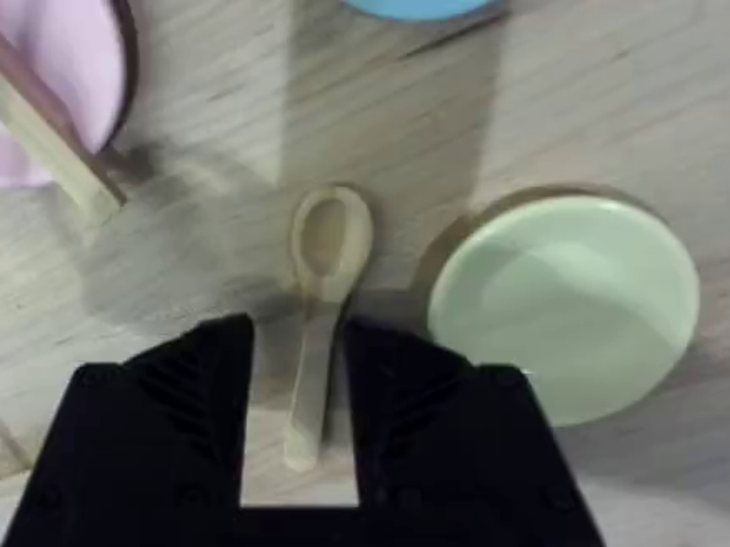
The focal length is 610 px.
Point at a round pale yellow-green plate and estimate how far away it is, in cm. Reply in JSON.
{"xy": [565, 301], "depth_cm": 19.4}
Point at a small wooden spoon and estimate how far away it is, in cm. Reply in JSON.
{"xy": [320, 317], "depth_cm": 20.7}
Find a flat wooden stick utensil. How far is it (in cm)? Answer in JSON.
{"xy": [22, 104], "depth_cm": 17.2}
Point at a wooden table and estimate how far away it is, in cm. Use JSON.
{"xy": [687, 100], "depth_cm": 16.9}
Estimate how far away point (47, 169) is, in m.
0.179
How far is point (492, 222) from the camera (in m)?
0.179
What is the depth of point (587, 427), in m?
0.218
